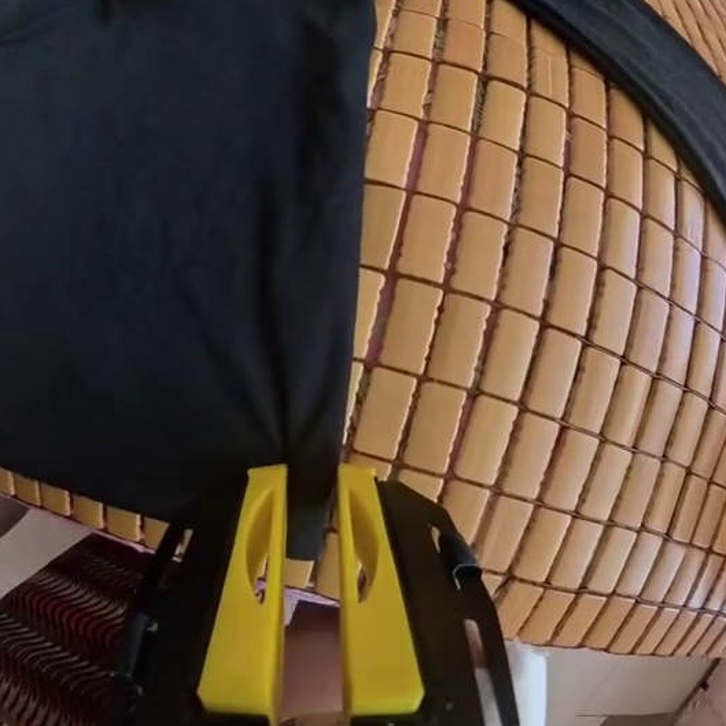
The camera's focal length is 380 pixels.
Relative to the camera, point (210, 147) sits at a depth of 6.9 in.
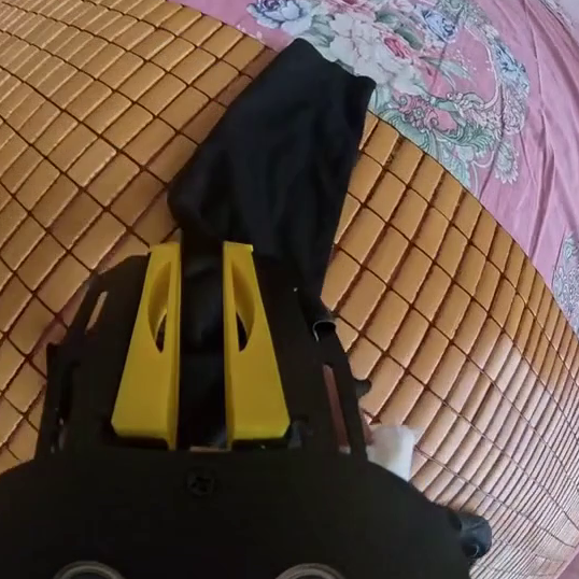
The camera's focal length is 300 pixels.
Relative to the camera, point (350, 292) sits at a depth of 10.2 in.
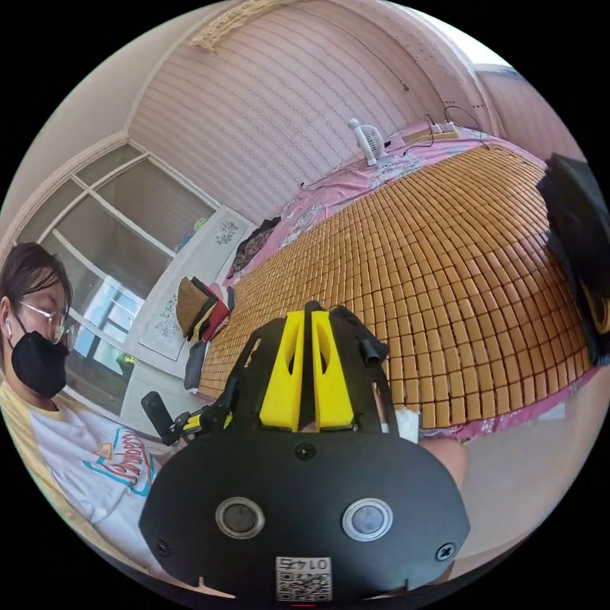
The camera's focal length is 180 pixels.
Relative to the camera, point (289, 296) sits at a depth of 28.4 in.
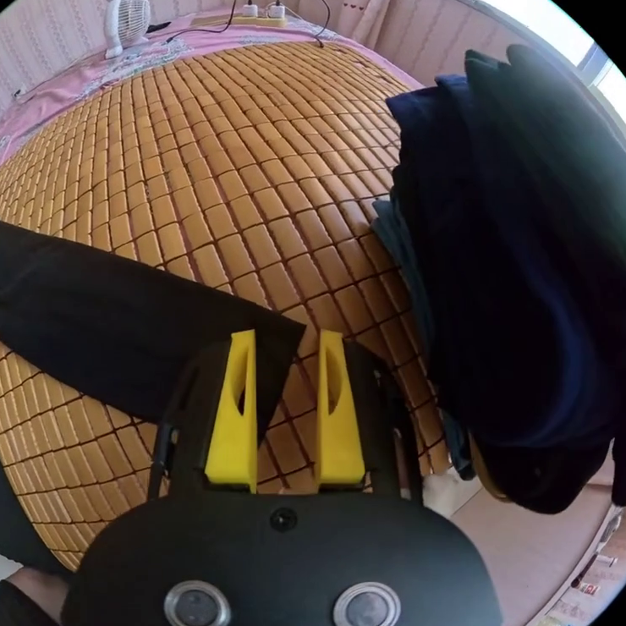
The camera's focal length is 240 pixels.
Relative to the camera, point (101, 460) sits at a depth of 5.2 in.
